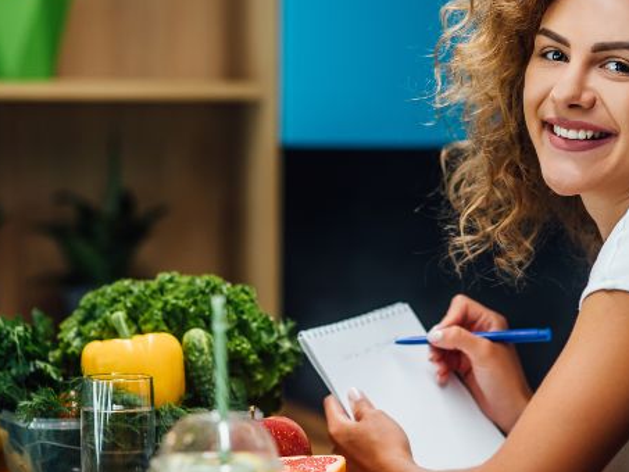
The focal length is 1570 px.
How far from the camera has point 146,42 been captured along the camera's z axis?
3.18 meters

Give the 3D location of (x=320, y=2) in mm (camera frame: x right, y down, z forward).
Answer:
(10, -423, 2848)

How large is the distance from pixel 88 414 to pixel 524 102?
0.65 meters

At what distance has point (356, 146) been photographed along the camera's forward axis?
2861mm

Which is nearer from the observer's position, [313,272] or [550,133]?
[550,133]

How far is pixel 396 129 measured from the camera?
288 cm

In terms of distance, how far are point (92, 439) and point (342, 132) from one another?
1.43 metres

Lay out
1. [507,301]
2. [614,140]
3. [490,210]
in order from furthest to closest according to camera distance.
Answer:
[507,301] → [490,210] → [614,140]

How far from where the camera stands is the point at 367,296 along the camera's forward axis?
3383mm

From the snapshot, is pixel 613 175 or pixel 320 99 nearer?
pixel 613 175

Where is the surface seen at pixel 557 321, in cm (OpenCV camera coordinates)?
(53, 19, 340)

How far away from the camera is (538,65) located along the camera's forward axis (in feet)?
5.79

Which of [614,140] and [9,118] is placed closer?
[614,140]

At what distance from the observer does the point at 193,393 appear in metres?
1.73

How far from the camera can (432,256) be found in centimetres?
340

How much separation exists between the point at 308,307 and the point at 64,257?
0.54 m

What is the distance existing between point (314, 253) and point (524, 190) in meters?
1.35

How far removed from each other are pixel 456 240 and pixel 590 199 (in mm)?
364

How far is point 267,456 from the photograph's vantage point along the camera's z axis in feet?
3.82

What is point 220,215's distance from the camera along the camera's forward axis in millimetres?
3236

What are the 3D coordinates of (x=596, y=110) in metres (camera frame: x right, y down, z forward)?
(0.30, -0.13, 1.67)

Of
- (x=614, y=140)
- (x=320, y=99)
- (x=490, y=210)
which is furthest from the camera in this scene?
(x=320, y=99)

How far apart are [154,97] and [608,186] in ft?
4.42
